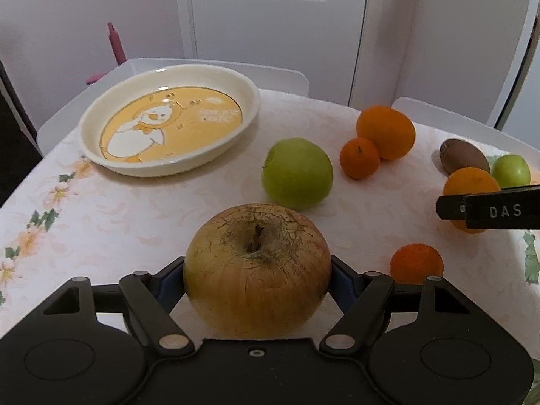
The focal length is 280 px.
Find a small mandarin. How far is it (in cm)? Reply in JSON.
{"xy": [359, 158], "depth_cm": 23.0}
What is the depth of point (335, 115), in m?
0.31
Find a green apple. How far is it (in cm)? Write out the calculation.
Location: (296, 172)
Endpoints: (263, 163), (332, 184)
Size in the image = sqrt((332 - 263)^2 + (184 - 163)^2) = 72 px
Physical size: about 5.4 cm
Depth = focal length * physical size / size in the image = 280 * 5.4 / 72 = 21.0 cm
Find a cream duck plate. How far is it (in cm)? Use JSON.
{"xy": [223, 85], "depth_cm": 33.0}
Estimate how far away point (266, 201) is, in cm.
22.9
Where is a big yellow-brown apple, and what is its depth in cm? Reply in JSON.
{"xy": [257, 268], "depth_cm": 10.9}
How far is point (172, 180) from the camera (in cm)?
24.6
